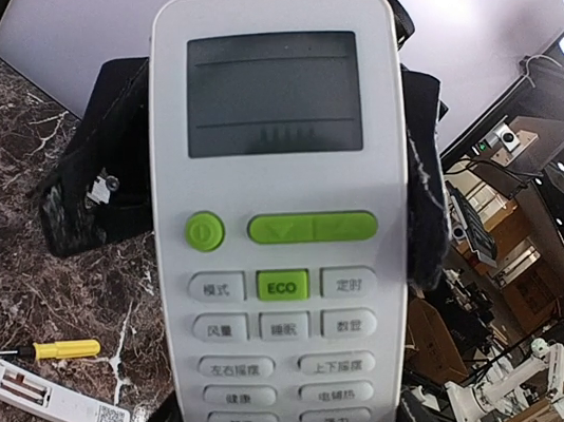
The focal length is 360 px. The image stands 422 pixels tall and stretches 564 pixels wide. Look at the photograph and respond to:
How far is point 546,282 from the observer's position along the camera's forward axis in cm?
496.7

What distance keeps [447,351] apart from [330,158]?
2269mm

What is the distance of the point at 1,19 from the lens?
22.51 inches

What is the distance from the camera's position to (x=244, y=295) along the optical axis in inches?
3.01

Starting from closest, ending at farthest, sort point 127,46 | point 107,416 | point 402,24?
point 402,24 → point 107,416 → point 127,46

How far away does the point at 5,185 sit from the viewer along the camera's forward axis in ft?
1.33

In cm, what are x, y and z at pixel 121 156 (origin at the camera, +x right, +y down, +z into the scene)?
(-5.7, -1.9, 11.9)

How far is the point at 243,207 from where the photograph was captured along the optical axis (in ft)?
0.25

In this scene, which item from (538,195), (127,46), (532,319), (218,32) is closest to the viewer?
(218,32)

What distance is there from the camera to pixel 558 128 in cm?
60.1

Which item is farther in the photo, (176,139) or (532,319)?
(532,319)

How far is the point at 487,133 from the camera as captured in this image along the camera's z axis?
733 mm

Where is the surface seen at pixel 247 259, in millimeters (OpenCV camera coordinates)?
(-7, 10, 76)

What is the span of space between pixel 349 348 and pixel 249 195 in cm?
4.2

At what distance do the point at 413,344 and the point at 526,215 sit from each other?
206.51 inches

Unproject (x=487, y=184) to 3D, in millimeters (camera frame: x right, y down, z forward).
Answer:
(468, -62, 735)

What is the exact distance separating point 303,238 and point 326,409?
45 mm

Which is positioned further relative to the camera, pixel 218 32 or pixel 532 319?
pixel 532 319

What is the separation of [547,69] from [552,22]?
146mm

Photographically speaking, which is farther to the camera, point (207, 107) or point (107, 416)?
point (107, 416)

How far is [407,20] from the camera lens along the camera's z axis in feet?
0.60

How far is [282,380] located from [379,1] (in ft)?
0.30

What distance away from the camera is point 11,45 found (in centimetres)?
60.7
